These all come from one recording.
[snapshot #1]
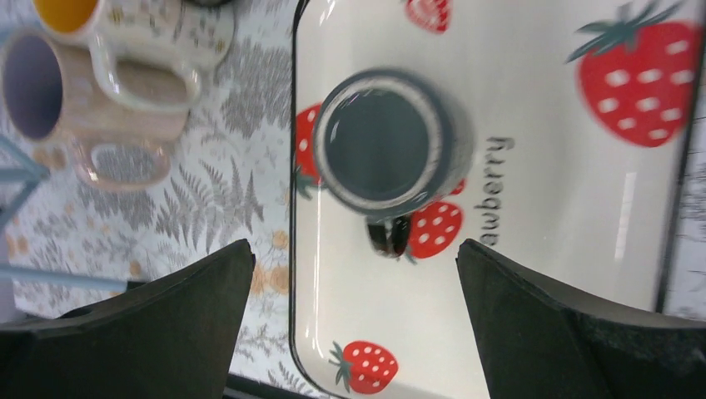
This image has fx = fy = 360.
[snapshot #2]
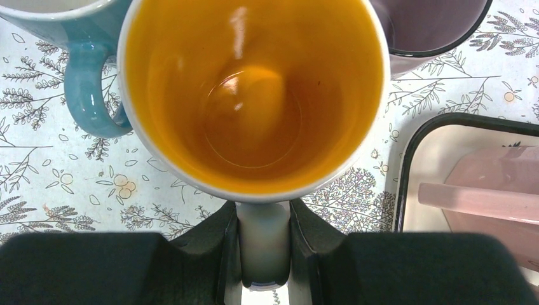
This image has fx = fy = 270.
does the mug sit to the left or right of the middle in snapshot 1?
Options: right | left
left
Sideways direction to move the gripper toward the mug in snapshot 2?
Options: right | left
left
